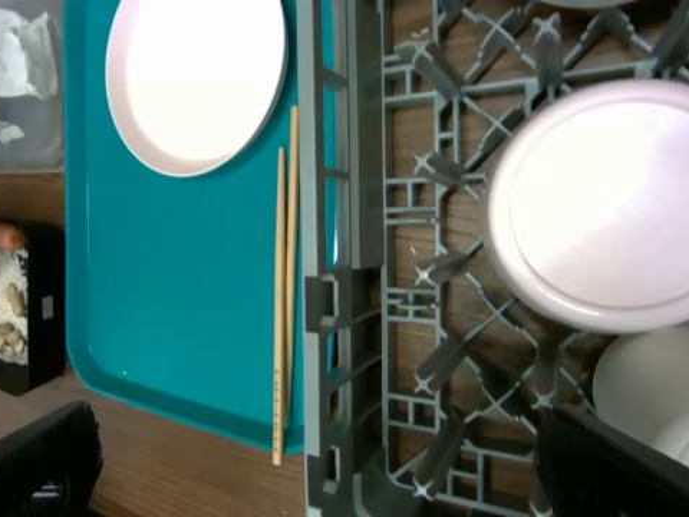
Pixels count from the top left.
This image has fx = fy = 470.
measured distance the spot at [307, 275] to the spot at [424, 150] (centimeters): 13
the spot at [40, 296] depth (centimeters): 45
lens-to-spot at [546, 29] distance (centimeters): 19
